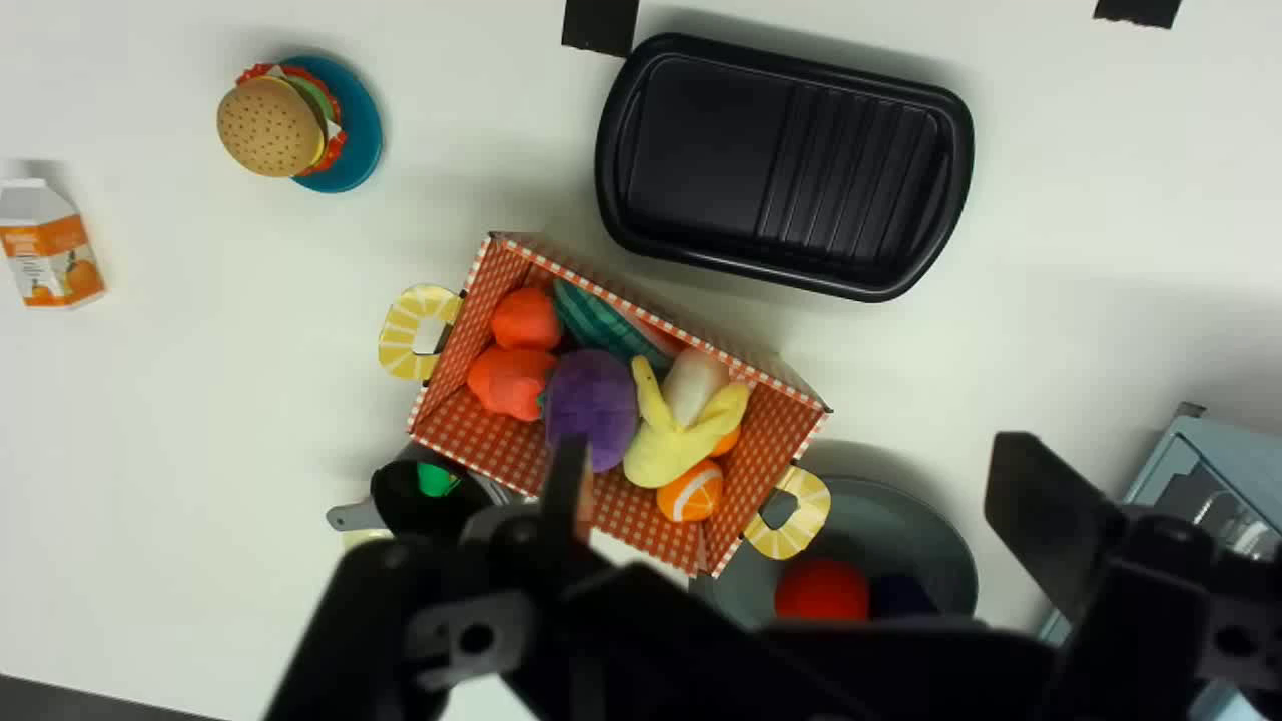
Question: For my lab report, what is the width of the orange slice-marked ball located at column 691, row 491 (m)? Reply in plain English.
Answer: The orange slice-marked ball located at column 691, row 491 is roughly 0.055 m across.

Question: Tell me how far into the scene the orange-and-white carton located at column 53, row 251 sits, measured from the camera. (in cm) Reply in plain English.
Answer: In camera coordinates, the orange-and-white carton located at column 53, row 251 has a depth of 60.2 cm.

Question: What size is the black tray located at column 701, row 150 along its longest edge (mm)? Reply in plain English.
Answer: At its longest, the black tray located at column 701, row 150 measures roughly 265 mm.

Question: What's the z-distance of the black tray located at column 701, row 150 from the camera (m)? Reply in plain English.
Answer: The black tray located at column 701, row 150 has a depth from the camera of 0.542 m.

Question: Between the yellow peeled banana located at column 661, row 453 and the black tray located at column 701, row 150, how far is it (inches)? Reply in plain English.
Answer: Going straight from the black tray located at column 701, row 150 to the yellow peeled banana located at column 661, row 453 covers 8.8 in.

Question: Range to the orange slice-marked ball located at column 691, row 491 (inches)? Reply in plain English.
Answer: The orange slice-marked ball located at column 691, row 491 appears at a camera distance of 22.3 in.

